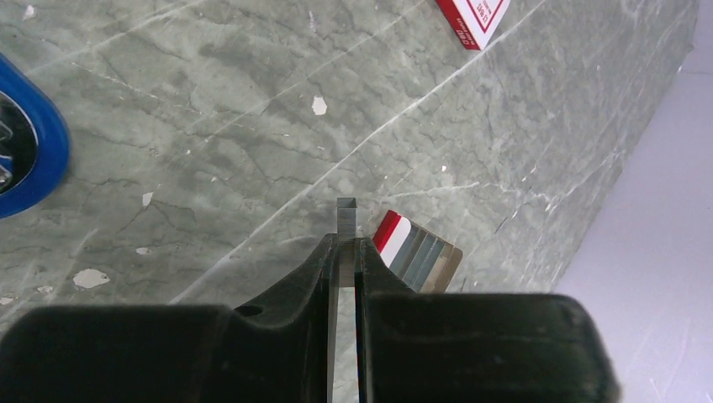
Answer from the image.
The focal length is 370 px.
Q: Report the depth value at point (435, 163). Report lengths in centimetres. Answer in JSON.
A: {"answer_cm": 20.7}
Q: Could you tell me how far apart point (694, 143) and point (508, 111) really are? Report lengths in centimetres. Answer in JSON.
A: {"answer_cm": 49.6}
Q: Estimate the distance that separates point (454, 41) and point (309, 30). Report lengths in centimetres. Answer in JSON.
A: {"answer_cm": 8.6}
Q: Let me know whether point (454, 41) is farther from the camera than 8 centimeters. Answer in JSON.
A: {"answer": true}
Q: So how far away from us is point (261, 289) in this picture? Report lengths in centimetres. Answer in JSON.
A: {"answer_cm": 15.5}
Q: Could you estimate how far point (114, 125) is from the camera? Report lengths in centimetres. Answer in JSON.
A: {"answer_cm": 10.0}
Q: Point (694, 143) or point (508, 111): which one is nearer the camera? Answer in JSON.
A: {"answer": "point (508, 111)"}
